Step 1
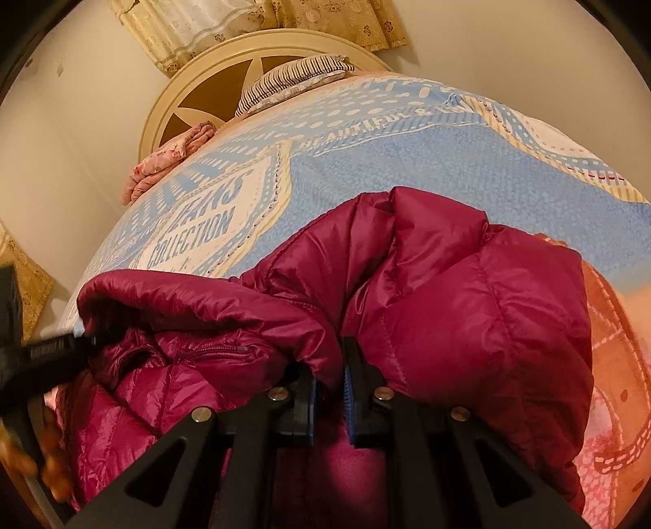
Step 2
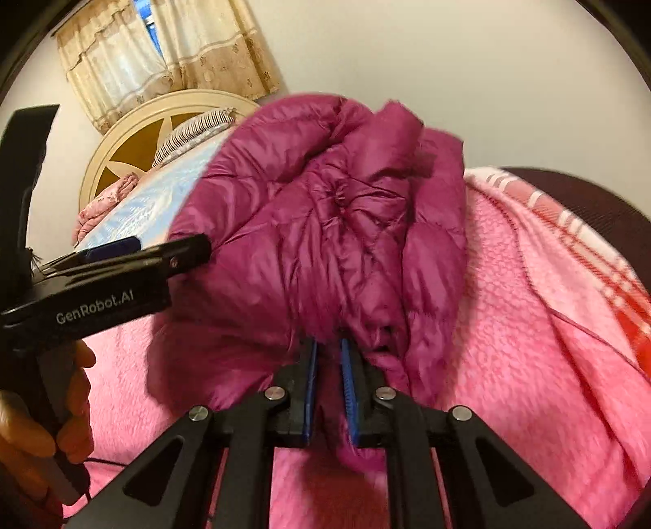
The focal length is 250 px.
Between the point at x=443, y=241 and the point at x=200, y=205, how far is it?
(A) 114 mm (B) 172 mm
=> (B)
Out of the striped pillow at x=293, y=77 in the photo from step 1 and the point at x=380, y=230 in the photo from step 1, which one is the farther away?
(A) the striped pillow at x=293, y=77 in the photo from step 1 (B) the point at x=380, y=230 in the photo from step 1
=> (A)
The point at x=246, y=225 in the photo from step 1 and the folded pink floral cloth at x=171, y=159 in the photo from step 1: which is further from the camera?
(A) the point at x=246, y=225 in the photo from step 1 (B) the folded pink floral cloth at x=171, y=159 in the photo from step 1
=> (B)
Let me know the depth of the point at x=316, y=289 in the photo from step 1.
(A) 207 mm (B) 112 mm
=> (B)
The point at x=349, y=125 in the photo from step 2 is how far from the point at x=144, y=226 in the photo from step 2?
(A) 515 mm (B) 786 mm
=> (A)
